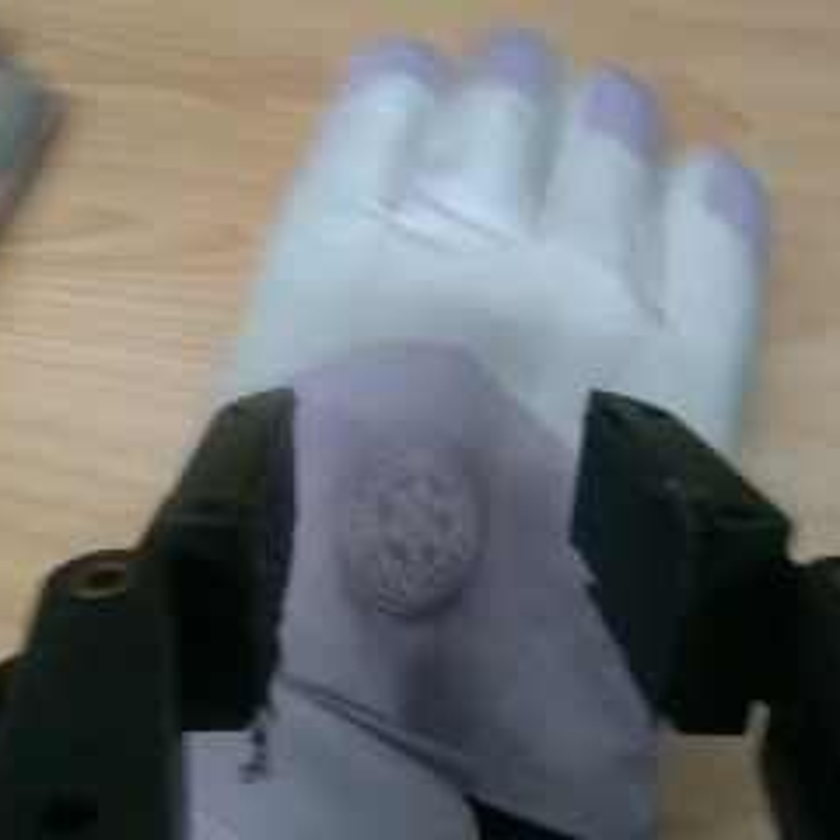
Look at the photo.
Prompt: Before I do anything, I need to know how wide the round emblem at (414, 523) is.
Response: 2.1 centimeters

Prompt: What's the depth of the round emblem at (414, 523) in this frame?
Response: 11.5 centimeters

